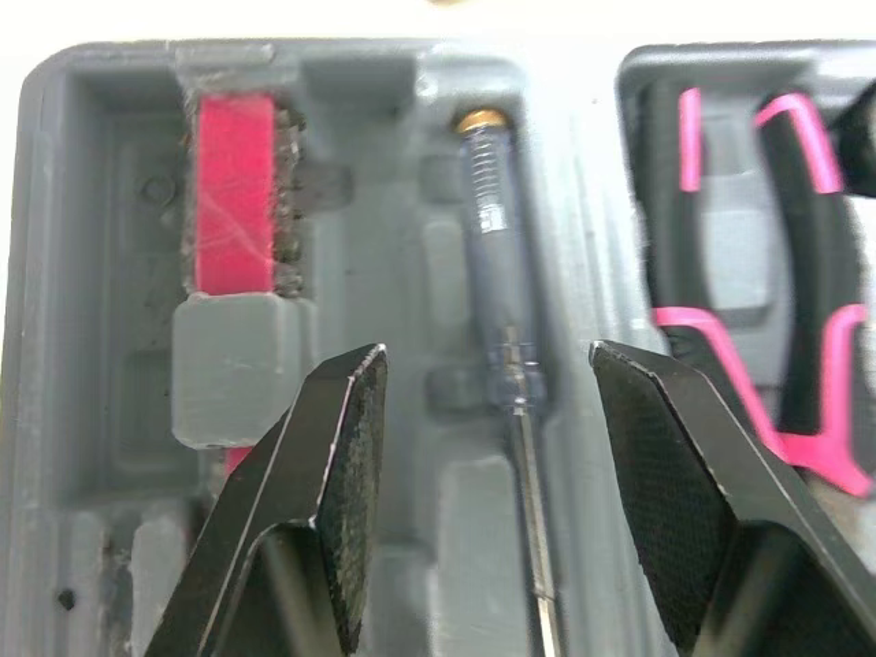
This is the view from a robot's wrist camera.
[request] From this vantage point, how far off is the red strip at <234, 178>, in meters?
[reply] Approximately 0.124 m.
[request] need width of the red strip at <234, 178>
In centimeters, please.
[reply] Approximately 1.7 cm.
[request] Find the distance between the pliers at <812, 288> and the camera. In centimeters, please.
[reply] Approximately 12.5 cm.
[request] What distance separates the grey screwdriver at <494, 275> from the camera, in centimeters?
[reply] Approximately 12.6 cm.
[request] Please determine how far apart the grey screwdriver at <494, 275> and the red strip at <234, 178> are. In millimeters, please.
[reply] Approximately 64 mm.
